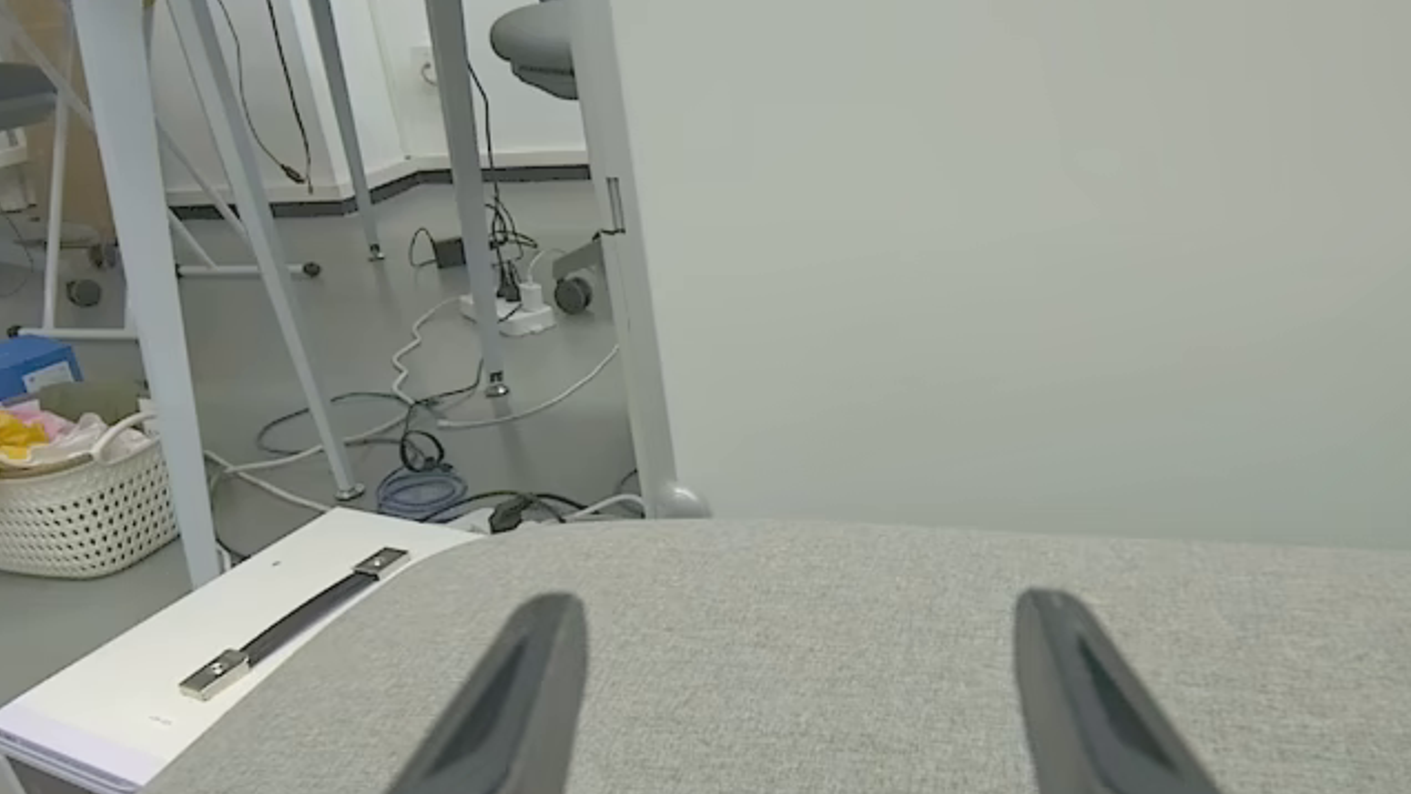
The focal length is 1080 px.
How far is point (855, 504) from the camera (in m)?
0.733
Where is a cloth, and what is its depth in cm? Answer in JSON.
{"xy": [1, 433], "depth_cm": 128.1}
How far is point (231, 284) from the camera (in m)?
2.469
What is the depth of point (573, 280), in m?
2.025
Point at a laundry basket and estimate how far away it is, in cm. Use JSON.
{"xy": [69, 522], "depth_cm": 122.3}
